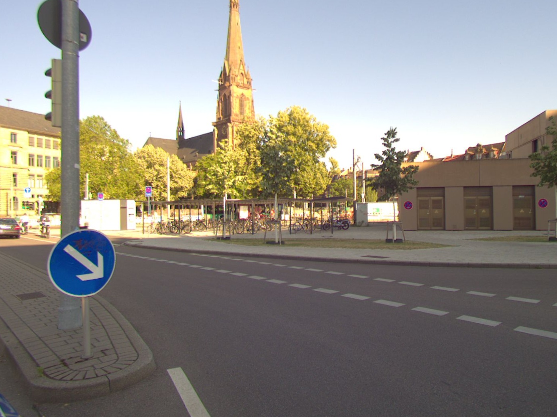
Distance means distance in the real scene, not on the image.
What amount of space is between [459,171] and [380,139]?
28.4 ft

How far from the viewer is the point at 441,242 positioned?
19.9 m

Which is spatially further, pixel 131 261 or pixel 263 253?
pixel 263 253

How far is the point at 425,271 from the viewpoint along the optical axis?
9.83 meters

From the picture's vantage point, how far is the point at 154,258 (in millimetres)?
14164

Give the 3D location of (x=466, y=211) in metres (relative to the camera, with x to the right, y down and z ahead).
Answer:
(12.48, 0.17, 25.68)

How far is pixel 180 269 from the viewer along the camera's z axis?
35.5 ft

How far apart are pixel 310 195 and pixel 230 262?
64.4 m

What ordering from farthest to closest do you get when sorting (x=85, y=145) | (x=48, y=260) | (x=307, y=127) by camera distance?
(x=85, y=145) > (x=307, y=127) > (x=48, y=260)

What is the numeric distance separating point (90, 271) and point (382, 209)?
166 feet

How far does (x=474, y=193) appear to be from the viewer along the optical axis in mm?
25572

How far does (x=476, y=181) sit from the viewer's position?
25202mm

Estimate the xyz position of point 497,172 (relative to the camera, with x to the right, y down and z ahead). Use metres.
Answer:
(14.21, -2.25, 24.84)

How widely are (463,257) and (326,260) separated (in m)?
4.46

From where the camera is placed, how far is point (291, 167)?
1904 centimetres

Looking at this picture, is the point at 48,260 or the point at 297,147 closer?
the point at 48,260

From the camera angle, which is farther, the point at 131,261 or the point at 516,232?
the point at 516,232

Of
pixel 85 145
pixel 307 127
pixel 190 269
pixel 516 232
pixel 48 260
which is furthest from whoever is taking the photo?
pixel 85 145

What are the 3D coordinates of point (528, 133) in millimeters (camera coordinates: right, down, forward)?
(17929, -5228, 27329)

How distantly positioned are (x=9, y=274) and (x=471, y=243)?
1766 cm

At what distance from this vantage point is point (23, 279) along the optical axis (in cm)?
889

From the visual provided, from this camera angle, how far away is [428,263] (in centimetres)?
1069

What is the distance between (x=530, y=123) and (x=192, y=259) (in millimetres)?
25554
